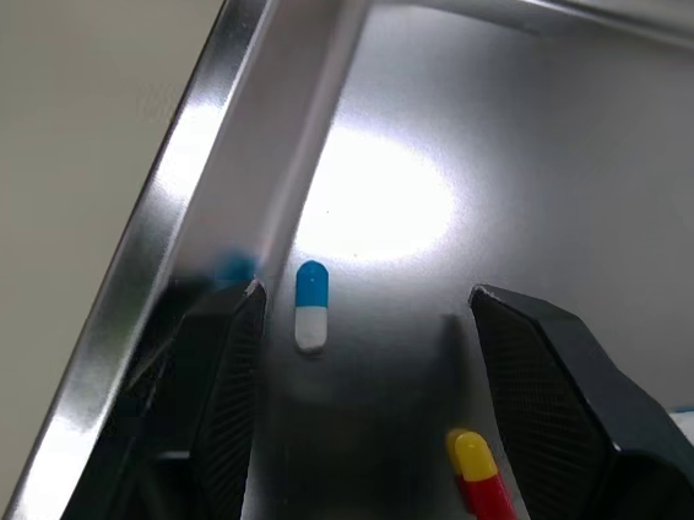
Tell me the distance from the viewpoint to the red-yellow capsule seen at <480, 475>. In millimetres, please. 99 millimetres
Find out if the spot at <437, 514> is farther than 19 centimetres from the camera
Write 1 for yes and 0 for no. 0
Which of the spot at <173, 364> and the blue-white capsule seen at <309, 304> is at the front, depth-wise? the spot at <173, 364>
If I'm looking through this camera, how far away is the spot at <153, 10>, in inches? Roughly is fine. 5 inches
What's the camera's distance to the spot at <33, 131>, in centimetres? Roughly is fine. 12 centimetres
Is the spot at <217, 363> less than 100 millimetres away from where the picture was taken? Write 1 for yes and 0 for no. 1
